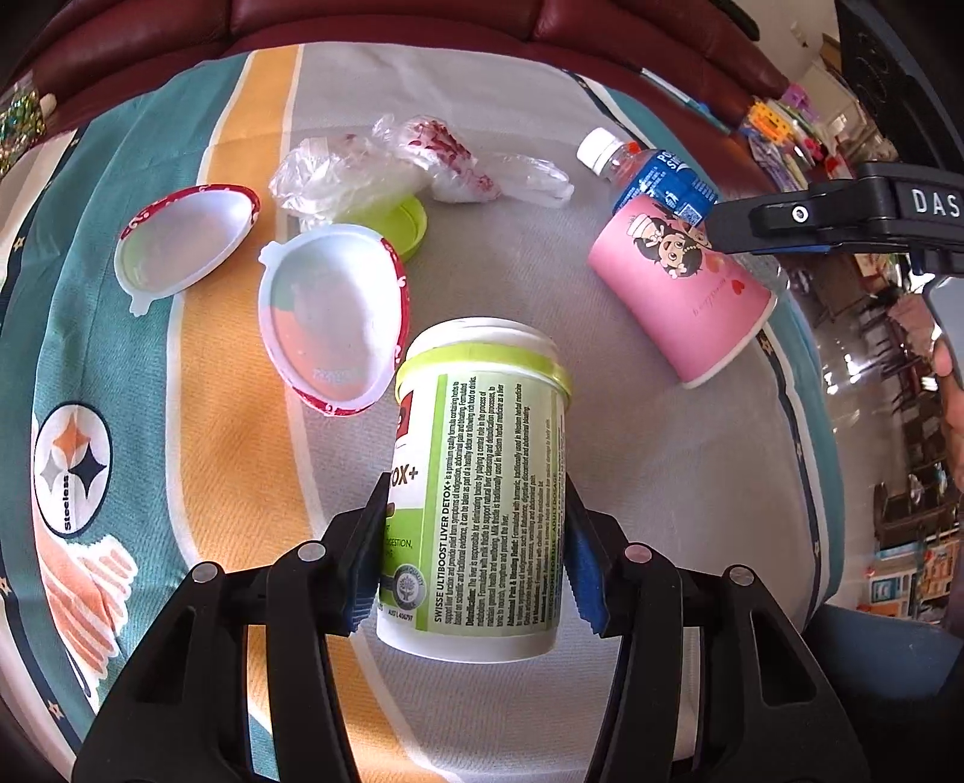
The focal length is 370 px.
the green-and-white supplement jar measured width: 4.5 cm
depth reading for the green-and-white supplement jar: 8.2 cm
